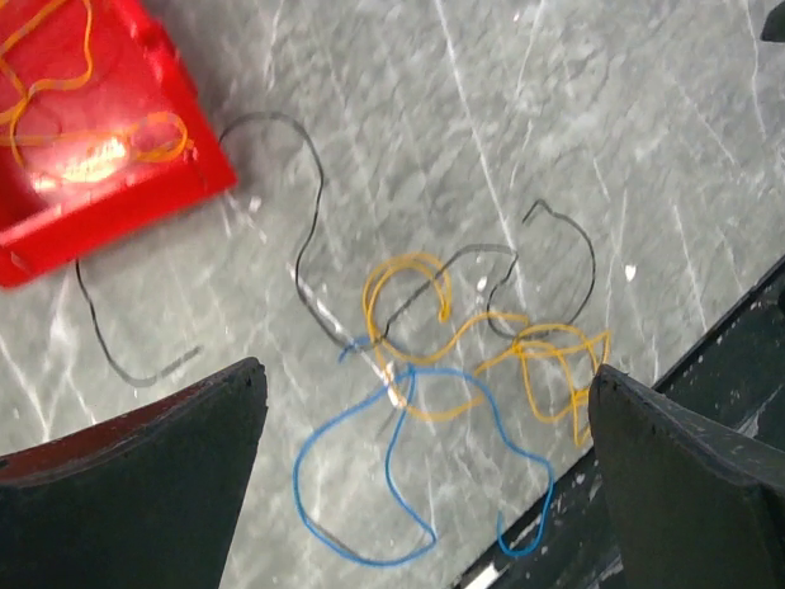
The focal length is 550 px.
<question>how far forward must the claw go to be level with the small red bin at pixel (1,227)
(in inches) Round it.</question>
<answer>4 in forward.</answer>
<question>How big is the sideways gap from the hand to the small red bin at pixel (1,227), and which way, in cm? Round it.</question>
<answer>Close to 21 cm left.</answer>
